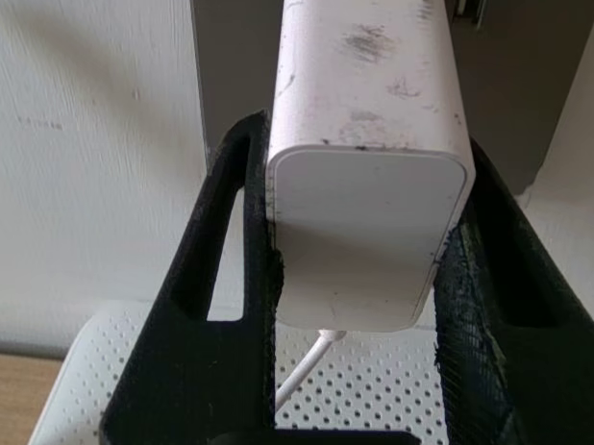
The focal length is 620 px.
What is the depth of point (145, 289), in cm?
20.9
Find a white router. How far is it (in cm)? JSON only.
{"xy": [350, 395], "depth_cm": 19.5}
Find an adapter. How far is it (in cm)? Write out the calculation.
Position in the image: (369, 97)
Endpoints: (269, 141), (470, 151)
Span in the image = sqrt((470 - 269)^2 + (151 - 141)^2) = 201 px
True span: about 2.9 cm
Depth = focal length * true span / span in the image = 620 * 2.9 / 201 = 8.9 cm
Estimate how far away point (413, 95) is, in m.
0.09
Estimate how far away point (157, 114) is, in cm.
16.1
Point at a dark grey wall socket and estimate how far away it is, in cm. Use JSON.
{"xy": [542, 1], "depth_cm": 12.1}
